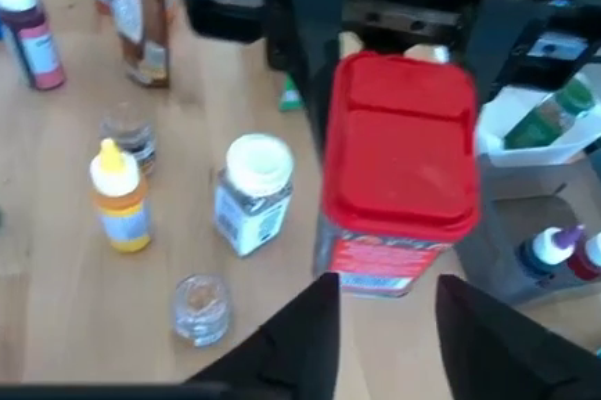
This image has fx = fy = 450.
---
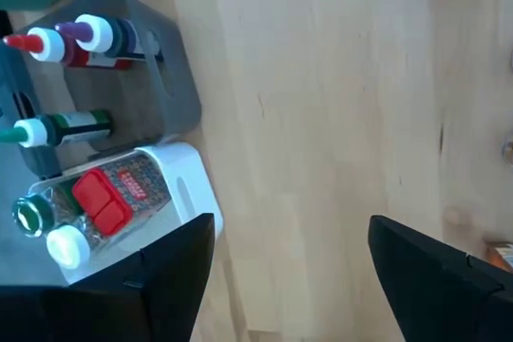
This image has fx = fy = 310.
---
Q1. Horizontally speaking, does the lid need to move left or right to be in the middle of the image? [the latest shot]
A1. right

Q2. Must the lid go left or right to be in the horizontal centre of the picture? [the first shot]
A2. left

